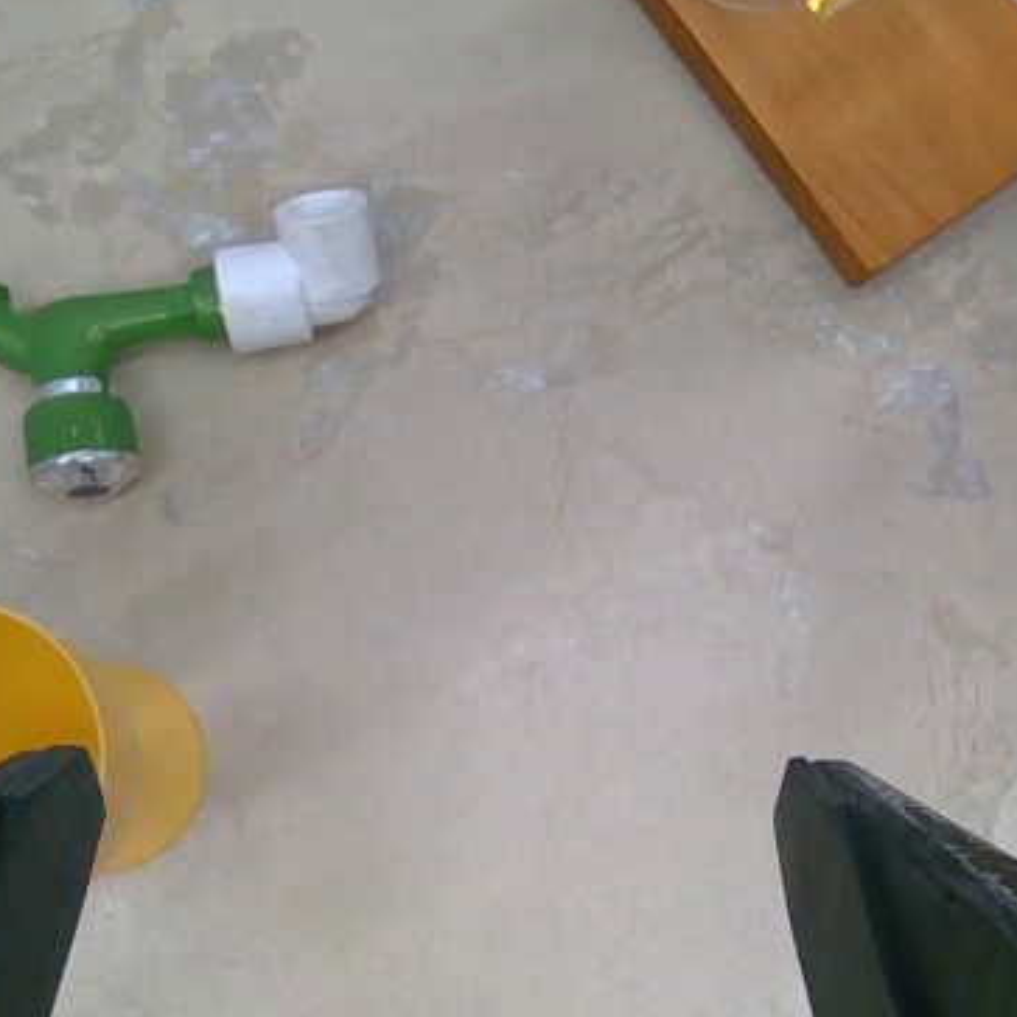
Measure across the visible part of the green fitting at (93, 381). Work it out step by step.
Real size ≈ 7.2 cm
Opposite edges: (88, 296), (100, 498)
Apparent size = √((100 - 88)² + (498 - 296)²) = 202 px
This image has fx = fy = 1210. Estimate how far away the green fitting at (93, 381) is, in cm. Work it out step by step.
Depth = focal length · real size / apparent size = 1210 · 7.2 / 202 = 43.1 cm
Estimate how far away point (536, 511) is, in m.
0.456
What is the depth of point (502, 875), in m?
0.438
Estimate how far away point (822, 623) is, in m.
0.459
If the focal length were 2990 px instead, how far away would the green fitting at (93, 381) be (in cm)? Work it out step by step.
Depth = focal length · real size / apparent size = 2990 · 7.2 / 202 = 106.6 cm
